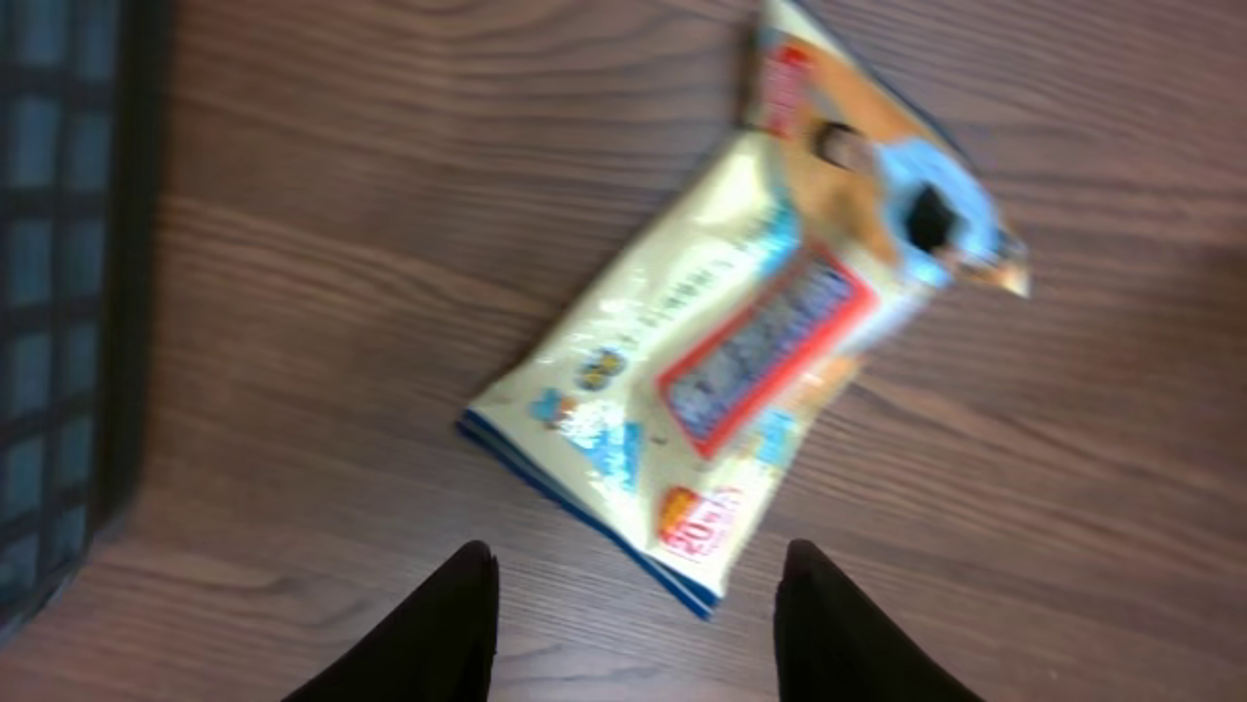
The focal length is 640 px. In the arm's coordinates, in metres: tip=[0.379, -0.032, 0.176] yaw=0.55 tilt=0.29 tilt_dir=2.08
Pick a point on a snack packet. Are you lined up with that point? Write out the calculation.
Snack packet: at (651, 416)
Where the gripper would land: (619, 370)
Offset right in the picture ≈ 0.013 m
Offset up in the picture ≈ -0.016 m
Picture right, in the arm's axes = (cos(yaw), sin(yaw)) = (cos(0.55), sin(0.55)) = (0.853, 0.523)
Picture up, in the arm's axes = (-sin(yaw), cos(yaw)) = (-0.523, 0.853)
Move = offset right × picture right + offset up × picture up = 0.013 × (0.853, 0.523) + (-0.016) × (-0.523, 0.853) = (0.019, -0.007) m
New position = tip + move = (0.379, -0.032) + (0.019, -0.007) = (0.398, -0.039) m
Distance to move = √(0.019² + (-0.007)²) = 0.02025 m
Lined up (within 0.02 m)? 0.02025 ≥ 0.02, so no
